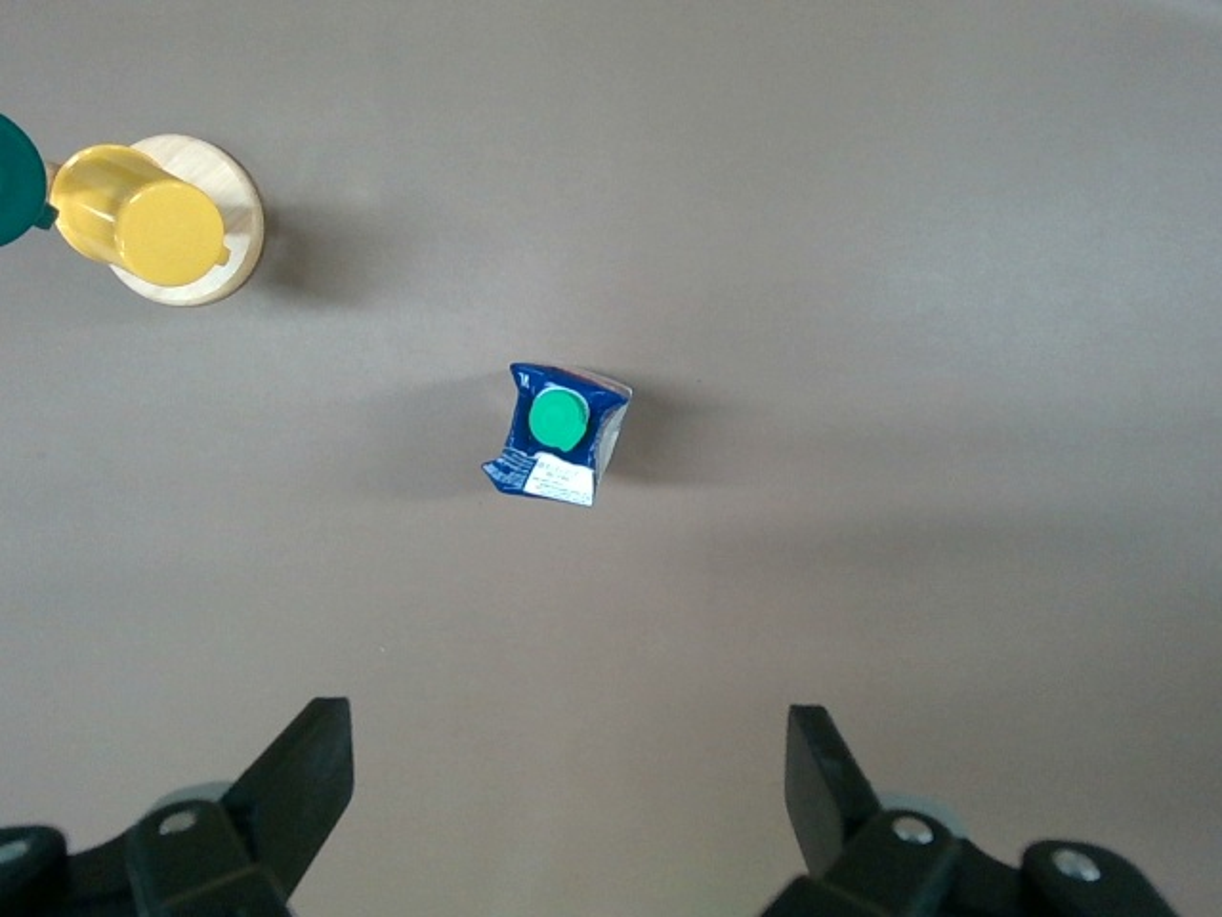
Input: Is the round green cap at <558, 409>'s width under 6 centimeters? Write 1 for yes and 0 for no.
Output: 1
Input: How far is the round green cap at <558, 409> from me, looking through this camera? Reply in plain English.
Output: The round green cap at <558, 409> lies at roughly 40.8 centimeters from the camera.
